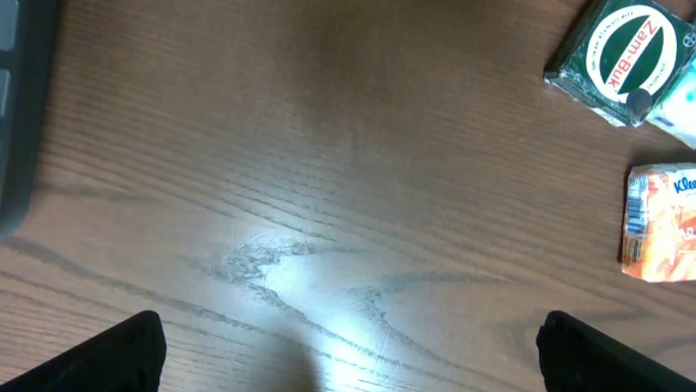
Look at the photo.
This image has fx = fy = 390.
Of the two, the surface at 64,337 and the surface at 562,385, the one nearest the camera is the surface at 562,385.
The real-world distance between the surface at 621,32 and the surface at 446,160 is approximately 12cm.
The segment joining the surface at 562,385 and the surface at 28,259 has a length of 31cm.
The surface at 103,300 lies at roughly 26cm from the camera.
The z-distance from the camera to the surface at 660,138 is 27cm.
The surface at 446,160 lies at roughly 26cm from the camera.
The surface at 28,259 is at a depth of 25cm.
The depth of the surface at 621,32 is 23cm.
